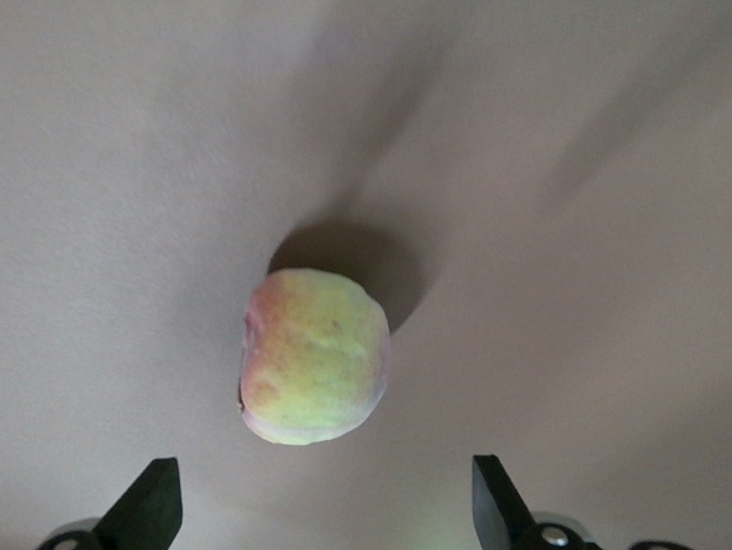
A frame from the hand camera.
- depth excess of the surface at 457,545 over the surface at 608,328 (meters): 0.123
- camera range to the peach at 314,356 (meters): 0.192
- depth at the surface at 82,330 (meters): 0.257
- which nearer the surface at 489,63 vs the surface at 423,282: surface at 489,63
